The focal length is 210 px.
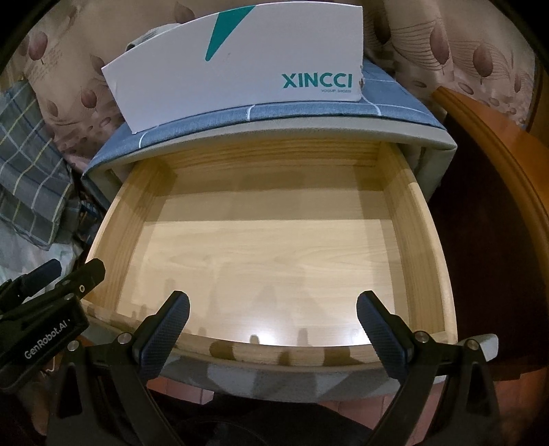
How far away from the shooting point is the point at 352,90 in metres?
0.171

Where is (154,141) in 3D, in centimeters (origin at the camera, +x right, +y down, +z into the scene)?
(-12.8, -9.8, 18.7)

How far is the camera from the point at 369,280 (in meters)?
0.224

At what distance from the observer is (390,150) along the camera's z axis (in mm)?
240

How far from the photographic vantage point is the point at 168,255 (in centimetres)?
27.4

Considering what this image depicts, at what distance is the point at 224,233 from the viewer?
11.10 inches

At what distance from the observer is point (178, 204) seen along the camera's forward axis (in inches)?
12.66

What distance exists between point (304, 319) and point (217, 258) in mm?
131

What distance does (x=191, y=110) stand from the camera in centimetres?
20.0

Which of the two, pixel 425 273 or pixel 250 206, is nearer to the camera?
pixel 425 273

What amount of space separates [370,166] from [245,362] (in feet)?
1.076

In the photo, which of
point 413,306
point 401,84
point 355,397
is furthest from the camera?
point 401,84

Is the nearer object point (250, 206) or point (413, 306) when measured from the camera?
point (413, 306)

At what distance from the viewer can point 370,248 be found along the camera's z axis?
244 mm

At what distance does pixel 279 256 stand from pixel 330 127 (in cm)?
15.6

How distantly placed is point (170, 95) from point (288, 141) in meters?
0.180

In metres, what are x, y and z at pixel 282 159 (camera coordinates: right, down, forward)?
(0.015, -0.120, 0.333)

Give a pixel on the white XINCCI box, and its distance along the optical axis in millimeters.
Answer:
[247, 69], 161 millimeters
